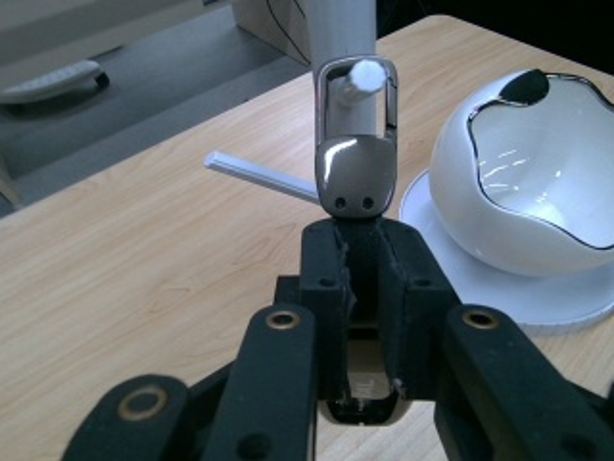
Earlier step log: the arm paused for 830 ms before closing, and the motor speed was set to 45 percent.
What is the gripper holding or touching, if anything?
A shiny metal clip
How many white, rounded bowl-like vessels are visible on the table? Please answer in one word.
One
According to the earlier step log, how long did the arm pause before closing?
830 ms
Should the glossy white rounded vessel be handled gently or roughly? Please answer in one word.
Gently
Which is at less depth: pixel (x=394, y=375) or the silver metal clip at (x=354, y=173)?
pixel (x=394, y=375)
